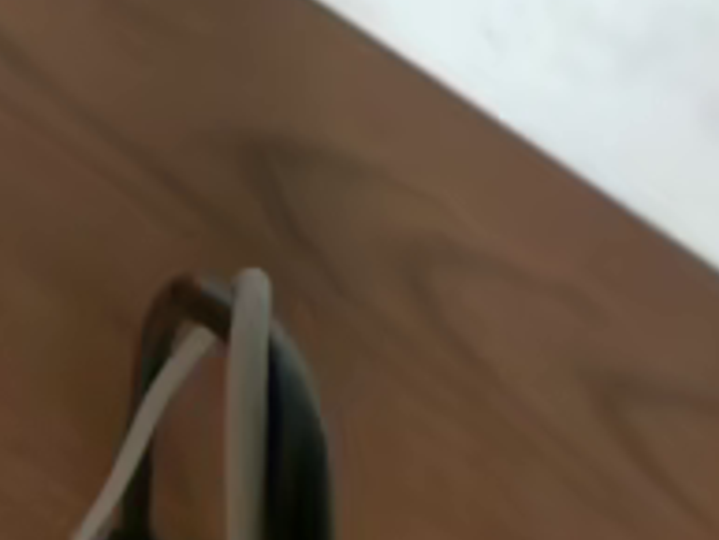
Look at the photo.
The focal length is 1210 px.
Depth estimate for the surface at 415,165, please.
59.2 centimetres

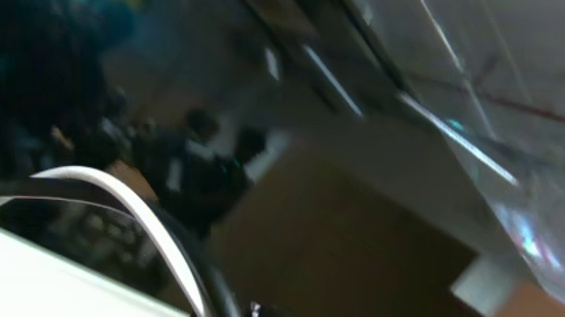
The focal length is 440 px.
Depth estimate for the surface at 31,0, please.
42.6 centimetres

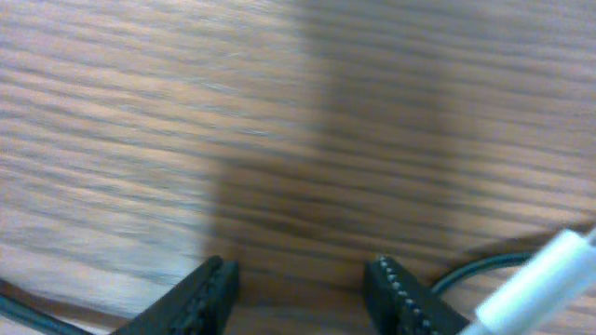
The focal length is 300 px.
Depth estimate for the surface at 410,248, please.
10.0 centimetres

